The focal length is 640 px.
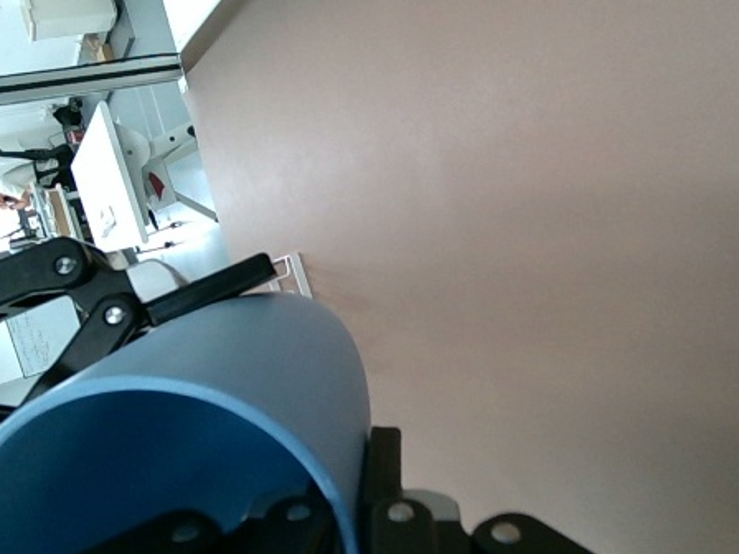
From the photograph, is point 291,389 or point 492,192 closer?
point 291,389

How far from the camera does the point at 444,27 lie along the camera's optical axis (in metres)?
0.524

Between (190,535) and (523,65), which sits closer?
(190,535)

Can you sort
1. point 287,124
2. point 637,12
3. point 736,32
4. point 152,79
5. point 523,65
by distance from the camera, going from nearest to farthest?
1. point 736,32
2. point 637,12
3. point 523,65
4. point 287,124
5. point 152,79

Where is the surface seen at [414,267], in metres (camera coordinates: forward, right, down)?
(0.683, 0.049, -0.010)

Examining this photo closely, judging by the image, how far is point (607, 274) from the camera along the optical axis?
451 millimetres

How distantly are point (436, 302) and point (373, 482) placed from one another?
0.539 metres

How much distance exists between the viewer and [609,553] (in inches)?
21.50

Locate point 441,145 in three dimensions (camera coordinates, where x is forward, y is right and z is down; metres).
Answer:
(0.577, 0.066, -0.120)

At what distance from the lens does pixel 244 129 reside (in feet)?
3.325

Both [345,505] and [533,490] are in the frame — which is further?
[533,490]

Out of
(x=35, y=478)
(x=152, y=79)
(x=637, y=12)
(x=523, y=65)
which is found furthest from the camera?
(x=152, y=79)

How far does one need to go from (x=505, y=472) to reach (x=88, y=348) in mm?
527

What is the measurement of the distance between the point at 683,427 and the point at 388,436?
0.357m

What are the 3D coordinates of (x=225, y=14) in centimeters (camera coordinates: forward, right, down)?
(94.0, -21.5, -39.3)

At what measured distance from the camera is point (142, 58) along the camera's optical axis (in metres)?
1.211

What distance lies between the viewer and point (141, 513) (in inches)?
6.93

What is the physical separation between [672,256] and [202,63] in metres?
0.923

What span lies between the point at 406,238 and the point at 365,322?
0.622 ft

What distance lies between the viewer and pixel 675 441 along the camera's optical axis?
44.4 cm

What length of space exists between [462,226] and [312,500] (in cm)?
48.0

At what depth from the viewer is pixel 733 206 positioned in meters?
0.352

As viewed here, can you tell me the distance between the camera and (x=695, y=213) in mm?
374
